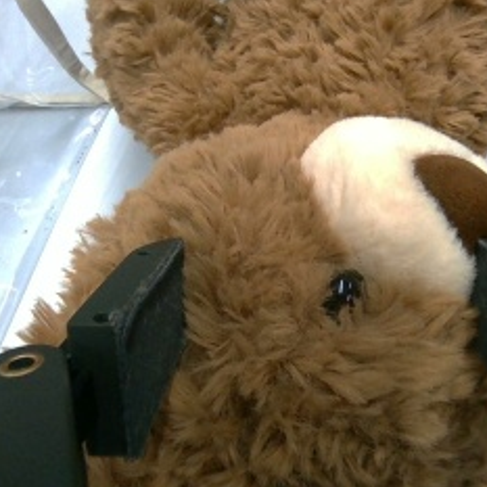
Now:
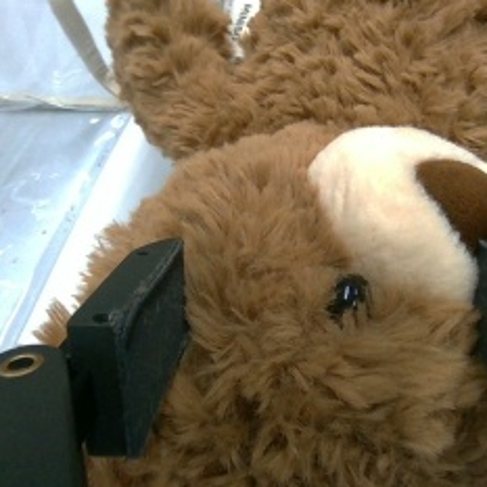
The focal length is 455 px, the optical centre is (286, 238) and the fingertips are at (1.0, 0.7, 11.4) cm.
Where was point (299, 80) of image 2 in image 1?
[281, 68]
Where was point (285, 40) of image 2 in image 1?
[265, 27]
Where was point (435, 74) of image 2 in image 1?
[417, 59]
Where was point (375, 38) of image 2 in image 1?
[355, 24]
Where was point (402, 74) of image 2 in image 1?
[384, 60]
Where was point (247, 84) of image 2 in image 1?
[228, 72]
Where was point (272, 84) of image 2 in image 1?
[254, 72]
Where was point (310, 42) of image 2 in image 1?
[289, 30]
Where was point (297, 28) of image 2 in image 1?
[278, 13]
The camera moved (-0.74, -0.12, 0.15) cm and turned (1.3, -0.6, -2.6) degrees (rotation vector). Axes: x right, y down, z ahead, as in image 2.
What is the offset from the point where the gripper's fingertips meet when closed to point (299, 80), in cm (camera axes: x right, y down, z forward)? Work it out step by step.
Same point in image 1: (281, 68)
Lens distortion: small
With the camera's turn undone = (281, 68) rotated by (-1.3, 0.6, 2.6) degrees = (293, 80)
Disparity in x = 293 - 299 = -6 px, too small to triangulate
Depth: about 18.4 cm
Right of the camera = (x - centre x) * depth / focal length = (299 - 286) * 18.4 / 455 = 0.5 cm
Down from the camera = (y - centre y) * depth / focal length = (80 - 238) * 18.4 / 455 = -6.4 cm
From the fingertips = (right, down, depth) - fingertips = (0.5, -6.4, 18.4) - (1.0, 0.7, 11.4) = (-0.5, -7.1, 7.0) cm
Would the fingertips close on that exact spot? no
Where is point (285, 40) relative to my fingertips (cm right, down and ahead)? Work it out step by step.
Same point in image 1: (265, 27)
Lens distortion: small
With the camera's turn undone = (265, 27) rotated by (-1.3, 0.6, 2.6) degrees = (279, 39)
Disparity in x = 279 - 285 = -6 px, too small to triangulate
Depth: about 18.8 cm
Right of the camera = (x - centre x) * depth / focal length = (285 - 286) * 18.8 / 455 = 0.0 cm
Down from the camera = (y - centre y) * depth / focal length = (40 - 238) * 18.8 / 455 = -8.2 cm
From the fingertips = (right, down, depth) - fingertips = (0.0, -8.2, 18.8) - (1.0, 0.7, 11.4) = (-1.0, -8.9, 7.4) cm
Would the fingertips close on that exact spot? no
